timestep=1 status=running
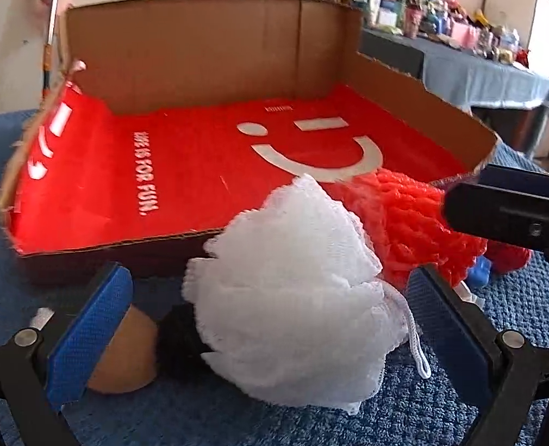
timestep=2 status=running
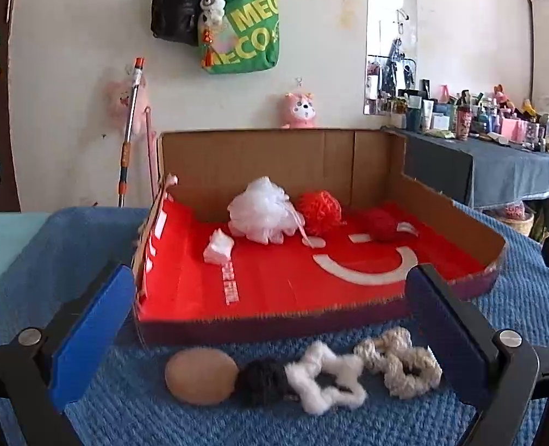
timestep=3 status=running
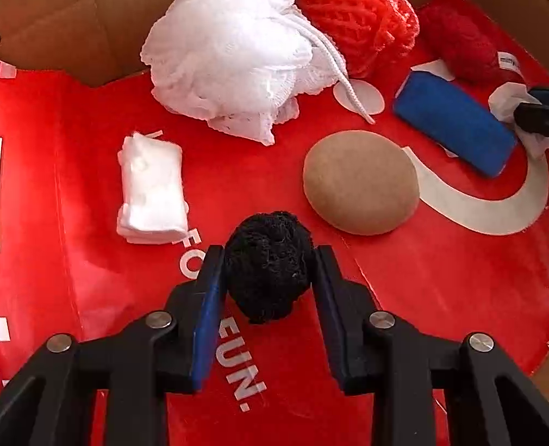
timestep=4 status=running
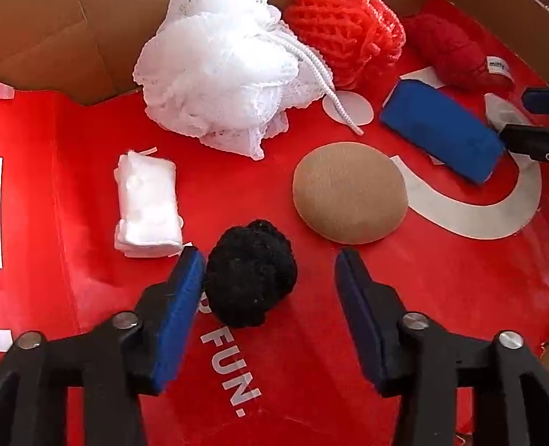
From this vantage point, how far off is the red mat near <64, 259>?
Maybe 12.7 centimeters.
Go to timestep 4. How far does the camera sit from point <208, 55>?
About 12.6 centimeters from the camera.
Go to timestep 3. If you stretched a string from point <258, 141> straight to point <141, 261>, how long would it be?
8.1 centimeters or so.
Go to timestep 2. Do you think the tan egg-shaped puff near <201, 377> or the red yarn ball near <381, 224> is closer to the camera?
The tan egg-shaped puff is the nearer one.
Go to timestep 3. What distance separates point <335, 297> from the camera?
Point <335, 297> sits about 9.0 centimeters away.
